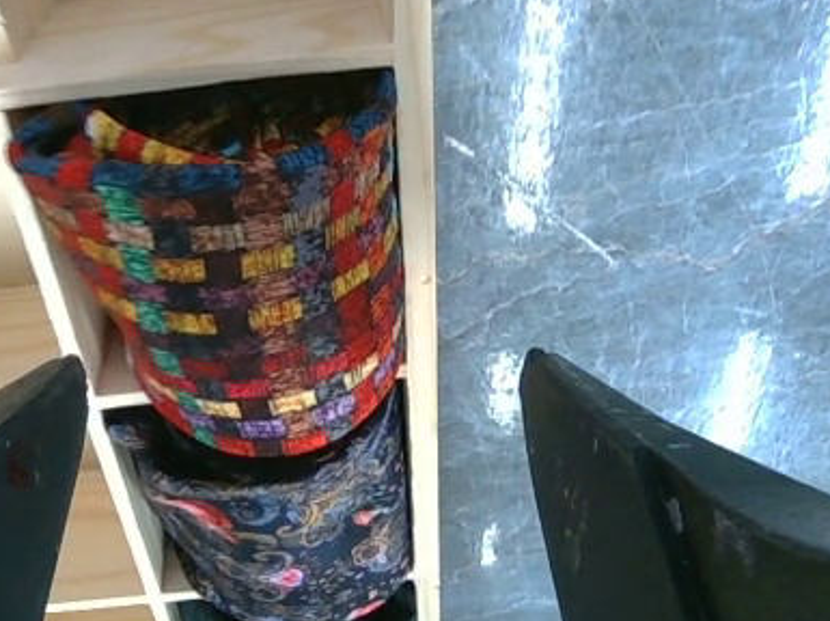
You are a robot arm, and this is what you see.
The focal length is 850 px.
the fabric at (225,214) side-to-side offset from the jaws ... 1.2 cm left.
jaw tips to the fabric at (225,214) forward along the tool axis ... 1.1 cm.
